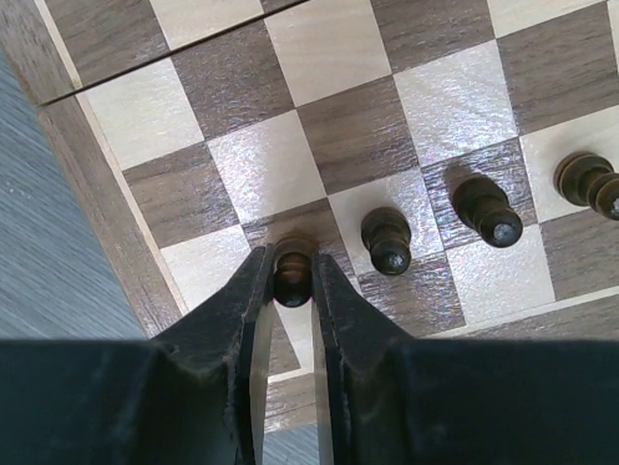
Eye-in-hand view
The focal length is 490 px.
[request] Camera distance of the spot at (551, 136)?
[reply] Its depth is about 14.5 centimetres.
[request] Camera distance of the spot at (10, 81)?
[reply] Its depth is about 17.5 centimetres.
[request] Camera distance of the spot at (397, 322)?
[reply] Its depth is about 17.2 centimetres.
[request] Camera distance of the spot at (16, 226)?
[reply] Its depth is about 19.6 centimetres.
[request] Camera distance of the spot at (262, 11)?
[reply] Its depth is about 13.7 centimetres.
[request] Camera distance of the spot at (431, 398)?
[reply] Its depth is about 3.3 centimetres.
